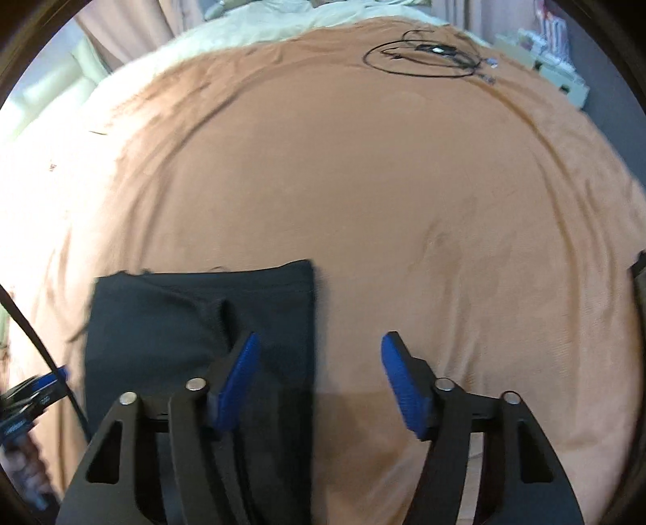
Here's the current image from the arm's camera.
<question>Estimate how far from the lens pixel (158,294) is.</question>
<answer>0.159 m</answer>
<question>Estimate how far from the lens pixel (197,352) is.</question>
<answer>0.139 m</answer>
<question>Estimate how far from the lens pixel (133,317) is.</question>
<answer>0.154 m</answer>
<question>Estimate how far from the lens pixel (210,378) is.</question>
<answer>0.076 m</answer>
<question>Estimate how far from the lens pixel (490,299) is.</question>
<answer>0.127 m</answer>
<question>Estimate how far from the lens pixel (407,371) is.</question>
<answer>0.084 m</answer>
